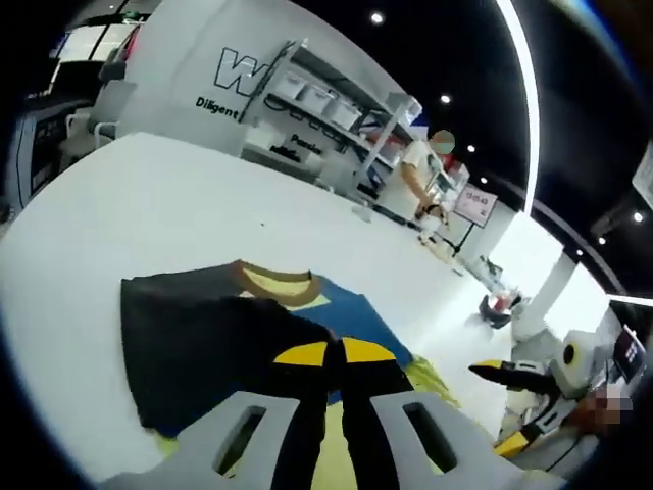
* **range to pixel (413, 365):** 24.6 centimeters.
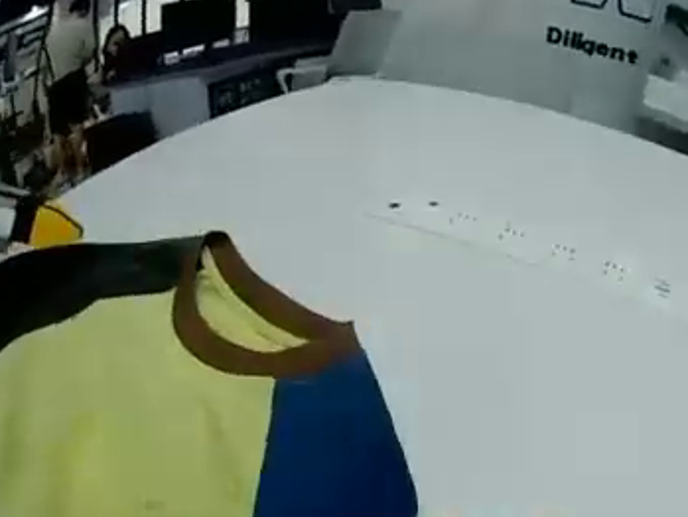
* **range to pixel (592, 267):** 26.5 centimeters.
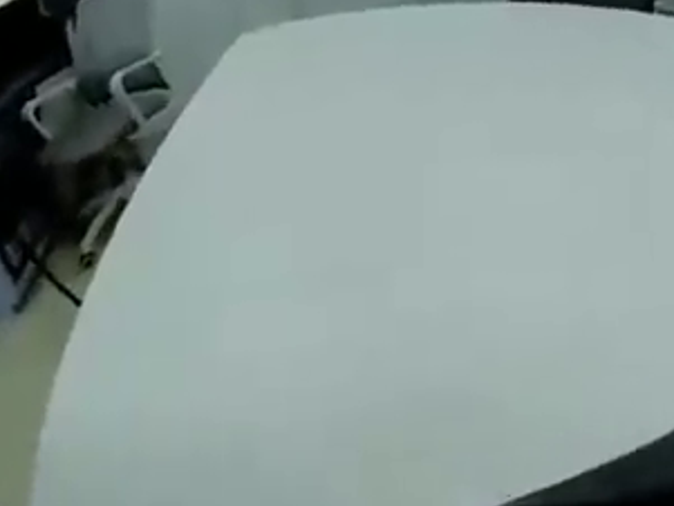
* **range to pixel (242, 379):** 18.3 centimeters.
